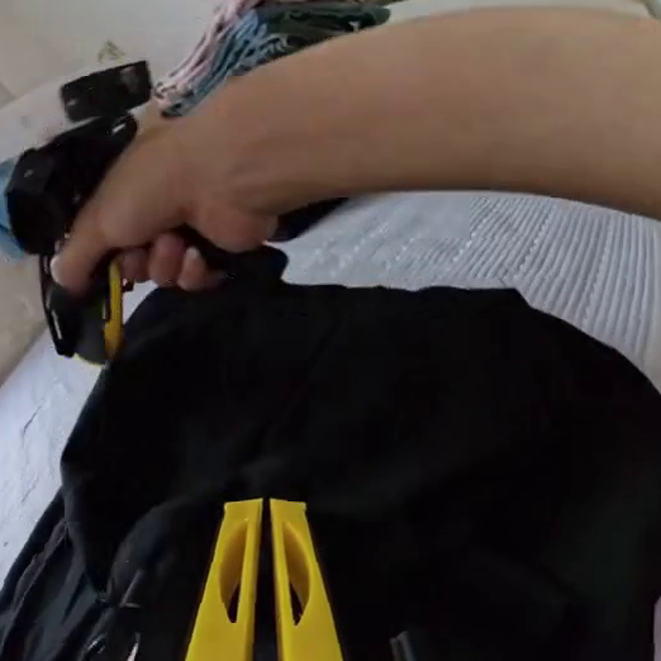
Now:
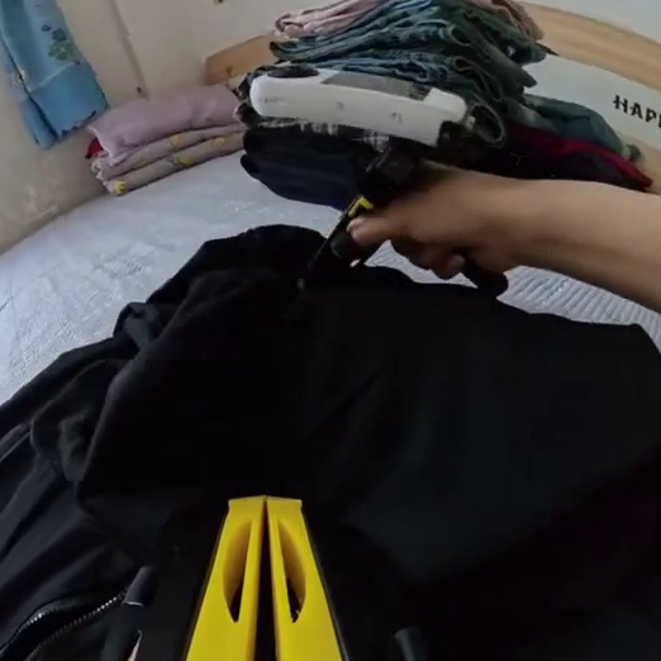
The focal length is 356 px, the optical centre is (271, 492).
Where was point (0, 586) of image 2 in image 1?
[70, 631]
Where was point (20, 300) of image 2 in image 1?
[46, 406]
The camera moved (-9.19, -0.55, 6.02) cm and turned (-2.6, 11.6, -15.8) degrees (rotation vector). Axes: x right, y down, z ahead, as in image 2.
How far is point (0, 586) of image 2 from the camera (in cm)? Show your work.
Match in image 1: (70, 631)
Lens distortion: too large to triangulate
Depth by eye ~ 17.5 cm
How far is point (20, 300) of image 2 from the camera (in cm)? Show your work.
Match in image 1: (46, 406)
Lens distortion: too large to triangulate
Depth by eye ~ 59.9 cm
